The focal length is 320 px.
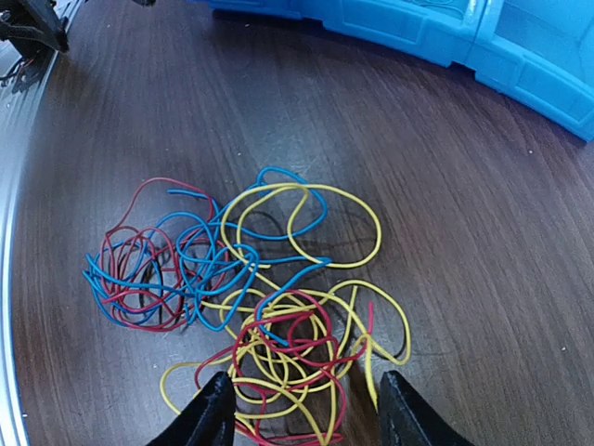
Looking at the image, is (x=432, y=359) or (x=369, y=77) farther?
(x=369, y=77)

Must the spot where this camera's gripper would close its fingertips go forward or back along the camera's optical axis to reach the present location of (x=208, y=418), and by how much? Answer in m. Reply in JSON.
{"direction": "back", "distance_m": 0.025}

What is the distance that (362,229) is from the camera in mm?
189

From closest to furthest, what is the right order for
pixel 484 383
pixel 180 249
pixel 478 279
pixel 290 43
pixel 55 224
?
pixel 484 383, pixel 478 279, pixel 180 249, pixel 55 224, pixel 290 43

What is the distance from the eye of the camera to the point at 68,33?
36.5 centimetres

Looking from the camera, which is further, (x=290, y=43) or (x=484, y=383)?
(x=290, y=43)

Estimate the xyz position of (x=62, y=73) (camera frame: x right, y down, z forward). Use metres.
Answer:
(-0.325, -0.200, 0.310)

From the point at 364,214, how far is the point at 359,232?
1.3 cm

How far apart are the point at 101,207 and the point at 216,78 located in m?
0.15

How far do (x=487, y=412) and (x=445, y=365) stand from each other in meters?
0.04

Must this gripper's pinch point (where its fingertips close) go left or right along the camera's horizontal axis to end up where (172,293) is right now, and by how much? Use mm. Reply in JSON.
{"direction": "left", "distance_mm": 83}

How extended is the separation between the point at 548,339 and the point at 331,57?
27.6 centimetres

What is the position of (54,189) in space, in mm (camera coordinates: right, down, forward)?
(-231, -30, 231)

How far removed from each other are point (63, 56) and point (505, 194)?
568 mm

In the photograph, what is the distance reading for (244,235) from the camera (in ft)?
0.64

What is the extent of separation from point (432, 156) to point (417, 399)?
0.570ft

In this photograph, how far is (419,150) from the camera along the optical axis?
20.7 cm

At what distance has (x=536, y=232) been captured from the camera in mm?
176

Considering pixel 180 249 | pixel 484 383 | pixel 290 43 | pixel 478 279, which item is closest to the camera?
pixel 484 383

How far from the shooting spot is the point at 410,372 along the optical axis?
15.4cm

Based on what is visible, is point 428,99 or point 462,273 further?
point 428,99

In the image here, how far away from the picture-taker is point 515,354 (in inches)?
5.85

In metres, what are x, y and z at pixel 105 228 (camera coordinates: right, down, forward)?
(-0.149, 0.005, 0.208)

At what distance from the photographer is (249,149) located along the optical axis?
22.0 cm

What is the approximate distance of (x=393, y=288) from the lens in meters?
0.17

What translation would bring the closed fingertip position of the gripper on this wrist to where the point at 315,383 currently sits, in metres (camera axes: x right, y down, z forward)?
(0.006, 0.033, 0.063)

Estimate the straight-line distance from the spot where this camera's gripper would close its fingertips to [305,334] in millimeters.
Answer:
76
